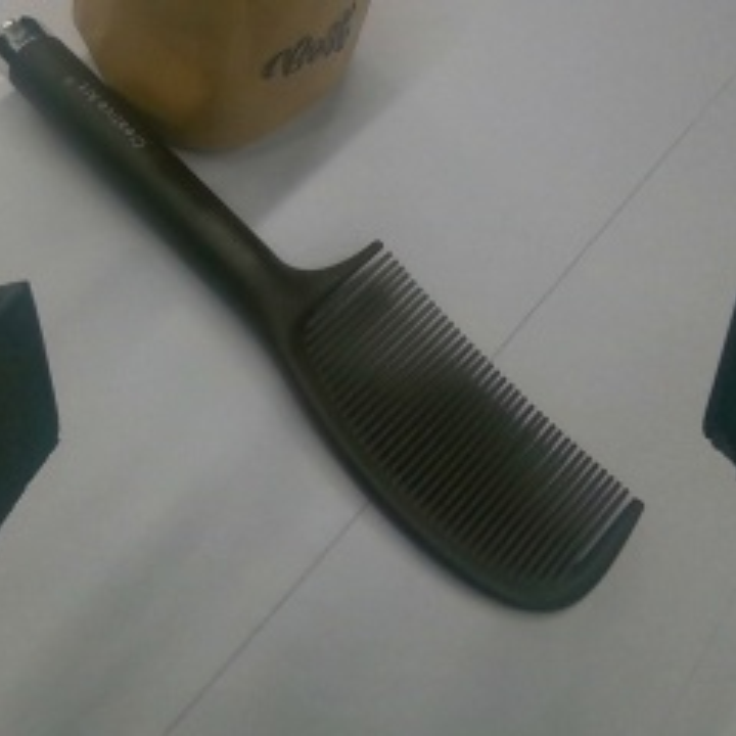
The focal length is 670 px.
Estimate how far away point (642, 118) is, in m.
0.238
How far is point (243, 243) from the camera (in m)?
0.180
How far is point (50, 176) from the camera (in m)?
0.190
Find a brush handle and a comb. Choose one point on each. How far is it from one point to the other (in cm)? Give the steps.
Brush handle: at (90, 115), depth ≈ 18.2 cm
Comb: at (473, 473), depth ≈ 17.9 cm
Difference across the image ≈ 14.3 cm
Depth difference = 18.2 - 17.9 = 0.3 cm
Total distance = sqrt(difference across the image^2 + depth difference^2) = sqrt(14.3^2 + 0.3^2) = 14.3 cm
